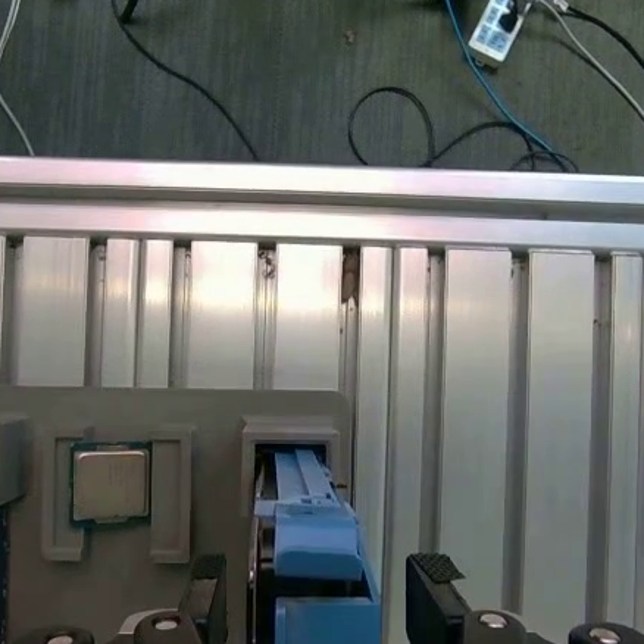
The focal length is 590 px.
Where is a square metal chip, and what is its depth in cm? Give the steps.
Location: (111, 471)
Opposite edges: (110, 444), (110, 524)
Size in the image = 524 - 444 = 80 px
Physical size: about 3.5 cm
Depth = focal length * physical size / size in the image = 590 * 3.5 / 80 = 25.8 cm
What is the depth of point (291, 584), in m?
0.120
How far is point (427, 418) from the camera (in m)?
0.276
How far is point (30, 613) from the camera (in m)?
0.262
